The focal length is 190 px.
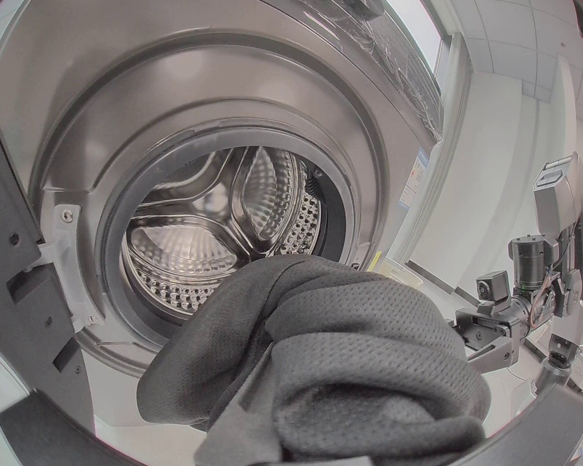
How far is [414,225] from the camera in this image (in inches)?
65.44

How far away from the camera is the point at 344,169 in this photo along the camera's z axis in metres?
0.211

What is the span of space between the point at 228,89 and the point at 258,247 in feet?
1.557

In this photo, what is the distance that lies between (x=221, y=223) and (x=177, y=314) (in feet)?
0.859

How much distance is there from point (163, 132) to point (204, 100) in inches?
1.50

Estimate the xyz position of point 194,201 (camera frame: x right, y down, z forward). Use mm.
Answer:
(-220, -74, 395)

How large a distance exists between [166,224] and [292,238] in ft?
1.141

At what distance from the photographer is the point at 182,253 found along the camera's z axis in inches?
16.90

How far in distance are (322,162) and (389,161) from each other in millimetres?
122

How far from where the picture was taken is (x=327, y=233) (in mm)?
306

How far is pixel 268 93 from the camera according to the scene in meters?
0.135

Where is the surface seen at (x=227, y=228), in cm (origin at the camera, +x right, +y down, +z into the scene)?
(-16.7, -1.3, 47.5)

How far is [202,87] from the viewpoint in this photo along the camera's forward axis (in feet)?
0.357

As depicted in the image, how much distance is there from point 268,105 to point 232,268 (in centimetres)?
46.8

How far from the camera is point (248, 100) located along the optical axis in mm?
130

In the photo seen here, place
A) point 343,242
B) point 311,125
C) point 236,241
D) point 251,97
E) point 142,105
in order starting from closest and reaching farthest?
point 142,105 < point 251,97 < point 311,125 < point 343,242 < point 236,241

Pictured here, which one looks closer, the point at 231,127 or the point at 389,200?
the point at 231,127

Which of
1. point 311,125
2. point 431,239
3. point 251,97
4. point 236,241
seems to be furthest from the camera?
point 431,239

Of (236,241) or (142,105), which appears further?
(236,241)

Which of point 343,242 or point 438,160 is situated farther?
point 438,160

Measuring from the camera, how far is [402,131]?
0.739ft

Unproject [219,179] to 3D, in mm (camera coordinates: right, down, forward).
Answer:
(-162, -122, 402)

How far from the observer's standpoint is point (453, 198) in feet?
5.624
